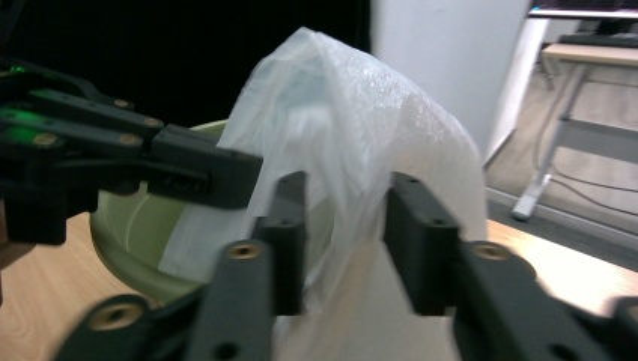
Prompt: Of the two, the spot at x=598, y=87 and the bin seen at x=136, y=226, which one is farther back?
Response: The spot at x=598, y=87

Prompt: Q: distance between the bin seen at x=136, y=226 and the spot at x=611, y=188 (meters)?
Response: 2.236 meters

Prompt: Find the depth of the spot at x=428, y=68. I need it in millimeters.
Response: 1693 millimeters

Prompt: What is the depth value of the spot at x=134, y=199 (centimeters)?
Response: 22.3 centimeters

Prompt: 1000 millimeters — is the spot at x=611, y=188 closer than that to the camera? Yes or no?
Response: No

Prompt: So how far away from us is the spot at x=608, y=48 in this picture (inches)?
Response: 46.8 inches

